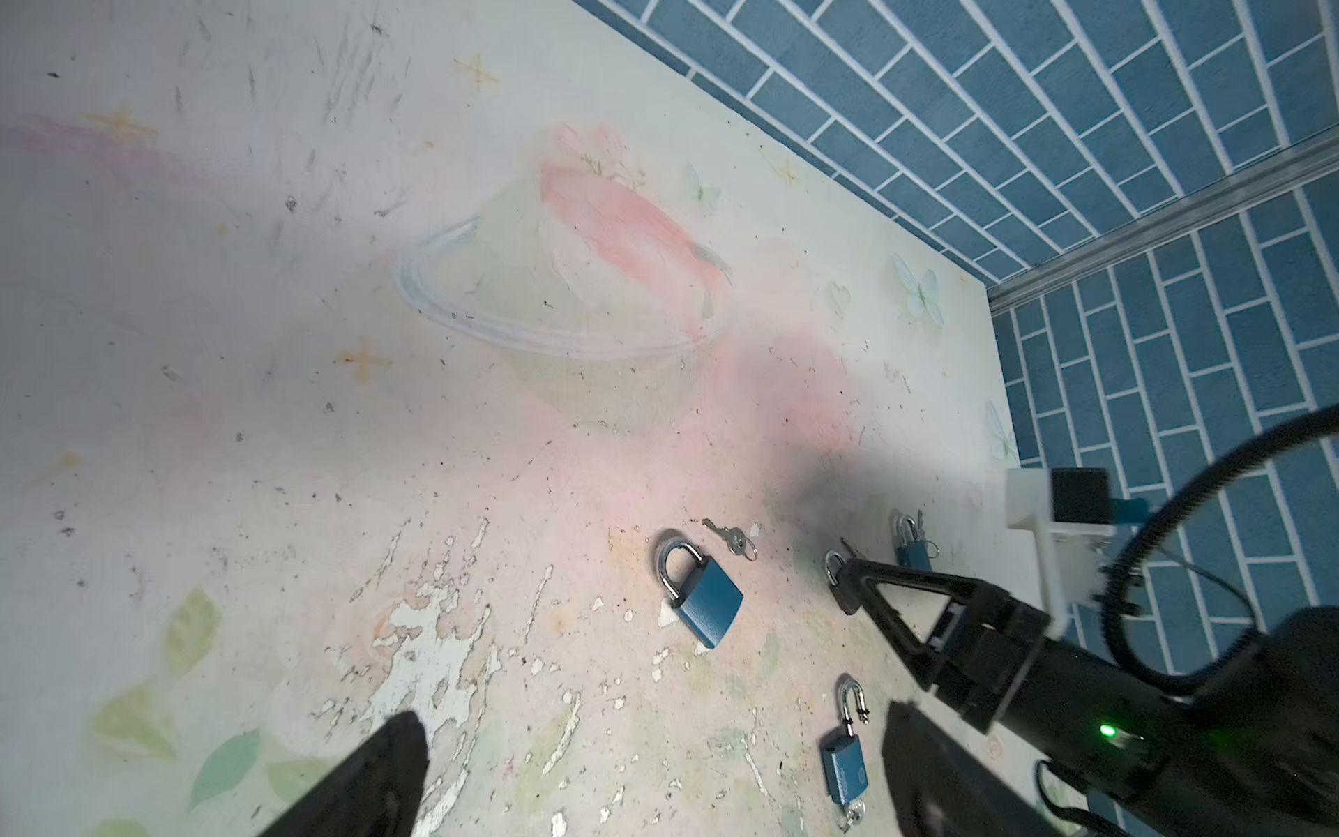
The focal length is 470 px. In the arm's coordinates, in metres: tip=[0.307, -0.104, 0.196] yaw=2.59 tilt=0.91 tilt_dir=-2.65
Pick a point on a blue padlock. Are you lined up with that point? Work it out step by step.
Blue padlock: at (708, 600)
Spot straight below the gripper: (449, 656)
Gap right in the picture ≈ 0.159 m
Gap up in the picture ≈ 0.025 m
Picture right, in the arm's axes = (cos(yaw), sin(yaw)) = (cos(2.59), sin(2.59)) = (-0.852, 0.524)
Picture up, in the arm's axes = (-sin(yaw), cos(yaw)) = (-0.524, -0.852)
Move = gap right × picture right + gap up × picture up = 0.159 × (-0.852, 0.524) + 0.025 × (-0.524, -0.852) = (-0.149, 0.062) m
New position = tip + move = (0.307, -0.104) + (-0.149, 0.062) = (0.158, -0.042) m
Distance to move = √((-0.149)² + 0.062²) = 0.161 m
Lined up (within 0.02 m)? 0.161 ≥ 0.02, so no
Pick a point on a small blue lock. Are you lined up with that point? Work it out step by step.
Small blue lock: at (844, 759)
Spot straight below the gripper: (449, 656)
Gap right in the picture ≈ 0.290 m
Gap up in the picture ≈ -0.084 m
Picture right, in the arm's axes = (cos(yaw), sin(yaw)) = (cos(2.59), sin(2.59)) = (-0.852, 0.524)
Picture up, in the arm's axes = (-sin(yaw), cos(yaw)) = (-0.524, -0.852)
Move = gap right × picture right + gap up × picture up = 0.290 × (-0.852, 0.524) + (-0.084) × (-0.524, -0.852) = (-0.203, 0.224) m
New position = tip + move = (0.307, -0.104) + (-0.203, 0.224) = (0.104, 0.120) m
Distance to move = √((-0.203)² + 0.224²) = 0.302 m
Lined up (within 0.02 m)? 0.302 ≥ 0.02, so no
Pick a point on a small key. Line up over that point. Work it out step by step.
Small key: at (732, 536)
Spot straight below the gripper: (449, 656)
Gap right in the picture ≈ 0.197 m
Gap up in the picture ≈ 0.069 m
Picture right, in the arm's axes = (cos(yaw), sin(yaw)) = (cos(2.59), sin(2.59)) = (-0.852, 0.524)
Picture up, in the arm's axes = (-sin(yaw), cos(yaw)) = (-0.524, -0.852)
Move = gap right × picture right + gap up × picture up = 0.197 × (-0.852, 0.524) + 0.069 × (-0.524, -0.852) = (-0.204, 0.044) m
New position = tip + move = (0.307, -0.104) + (-0.204, 0.044) = (0.103, -0.060) m
Distance to move = √((-0.204)² + 0.044²) = 0.209 m
Lined up to begin with (within 0.02 m)? 0.209 ≥ 0.02, so no
